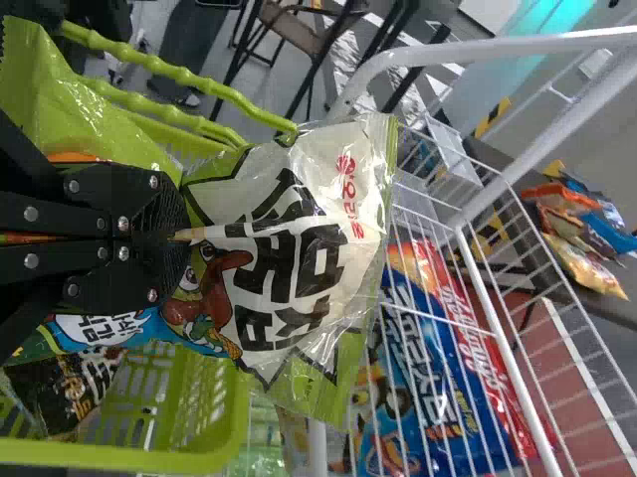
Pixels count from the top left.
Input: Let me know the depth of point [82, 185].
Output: Roughly 4.5 inches.
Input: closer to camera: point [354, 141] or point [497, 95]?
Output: The nearer one is point [354, 141].
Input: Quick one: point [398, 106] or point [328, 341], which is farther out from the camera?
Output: I'd go with point [398, 106].
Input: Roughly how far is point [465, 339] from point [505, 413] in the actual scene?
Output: About 3.3 inches apart.
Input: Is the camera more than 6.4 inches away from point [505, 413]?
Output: Yep.
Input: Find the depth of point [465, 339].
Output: Looks like 17.4 inches.
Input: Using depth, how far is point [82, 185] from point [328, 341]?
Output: Close to 5.2 inches.
